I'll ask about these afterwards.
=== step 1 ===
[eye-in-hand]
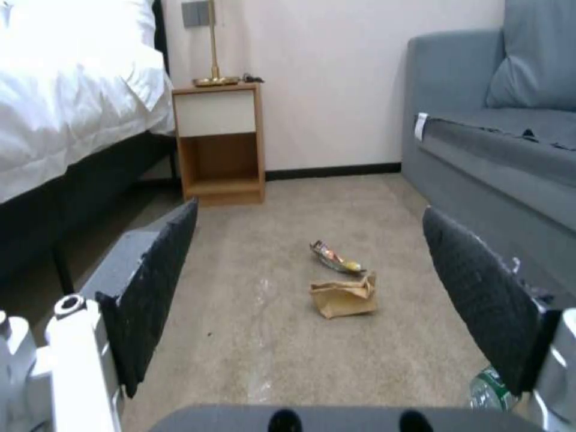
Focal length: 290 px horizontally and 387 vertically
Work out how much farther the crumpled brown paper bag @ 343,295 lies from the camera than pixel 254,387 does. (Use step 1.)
Taking pixel 254,387 as the reference, the crumpled brown paper bag @ 343,295 is farther away by 162 mm.
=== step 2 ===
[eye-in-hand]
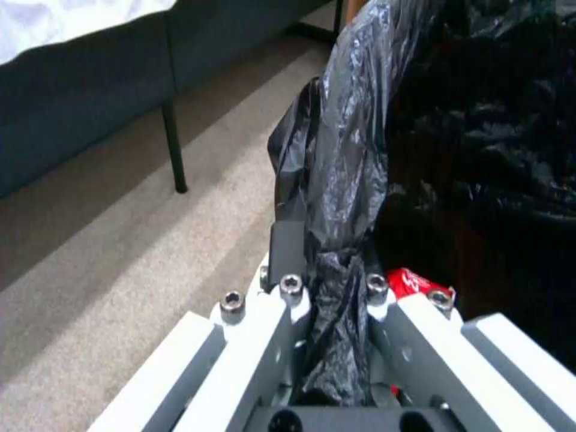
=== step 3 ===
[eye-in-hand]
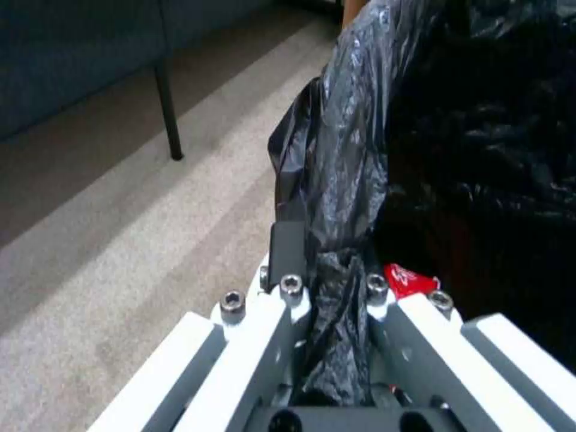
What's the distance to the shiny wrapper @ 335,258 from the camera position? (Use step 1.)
From where the picture was taken, the shiny wrapper @ 335,258 is about 996 mm away.
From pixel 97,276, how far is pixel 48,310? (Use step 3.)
Measured in 3D, the distance from pixel 97,276 to pixel 48,310 is 73 mm.
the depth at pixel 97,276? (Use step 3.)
The range from the camera to pixel 97,276 is 483 mm.
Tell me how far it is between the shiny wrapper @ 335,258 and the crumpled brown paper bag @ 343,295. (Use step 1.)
The actual distance between the shiny wrapper @ 335,258 and the crumpled brown paper bag @ 343,295 is close to 215 mm.
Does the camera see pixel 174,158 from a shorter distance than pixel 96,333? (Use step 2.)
No.
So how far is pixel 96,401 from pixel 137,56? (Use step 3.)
Going straight from pixel 96,401 to pixel 137,56 covers 409 mm.
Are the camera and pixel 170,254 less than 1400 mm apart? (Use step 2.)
Yes.
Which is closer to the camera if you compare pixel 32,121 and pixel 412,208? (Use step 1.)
Checking pixel 32,121 against pixel 412,208, the one with less depth is pixel 32,121.
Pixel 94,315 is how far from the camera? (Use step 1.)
Pixel 94,315 appears at a camera distance of 82 mm.
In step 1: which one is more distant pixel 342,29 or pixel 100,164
Out of pixel 342,29 and pixel 100,164, the one further from the camera is pixel 342,29.
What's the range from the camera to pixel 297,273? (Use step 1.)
In camera coordinates, pixel 297,273 has a depth of 975 mm.
